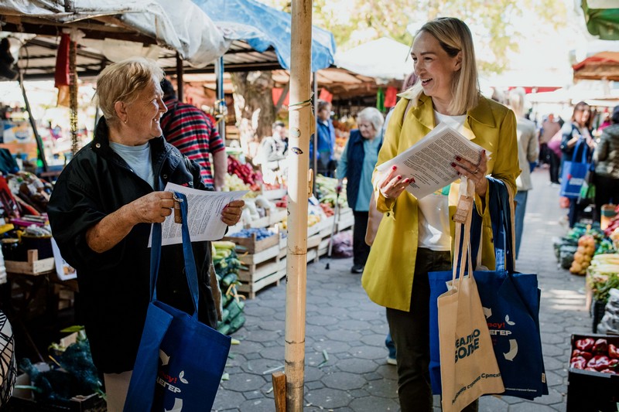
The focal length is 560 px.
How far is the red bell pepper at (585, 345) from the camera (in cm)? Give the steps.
Edge pixels: (575, 342), (595, 342)
Actual span ≈ 12.4 cm
Apparent span = 595 - 575 = 20 px
Distance = focal length · actual span / apparent span = 560 · 12.4 / 20 = 347.2 cm
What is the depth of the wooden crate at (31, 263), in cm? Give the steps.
Edge pixels: (4, 262), (54, 262)
Actual span ≈ 35.8 cm
Apparent span = 54 - 4 = 50 px
Distance = focal length · actual span / apparent span = 560 · 35.8 / 50 = 401.0 cm
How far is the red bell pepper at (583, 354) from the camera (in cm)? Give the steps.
Edge pixels: (571, 353), (592, 356)
Actual span ≈ 12.9 cm
Apparent span = √((592 - 571)² + (356 - 353)²) = 21 px
Distance = focal length · actual span / apparent span = 560 · 12.9 / 21 = 344.0 cm
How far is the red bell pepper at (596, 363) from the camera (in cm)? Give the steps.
Edge pixels: (587, 363), (609, 363)
Actual span ≈ 13.0 cm
Apparent span = 609 - 587 = 22 px
Distance = focal length · actual span / apparent span = 560 · 13.0 / 22 = 330.9 cm
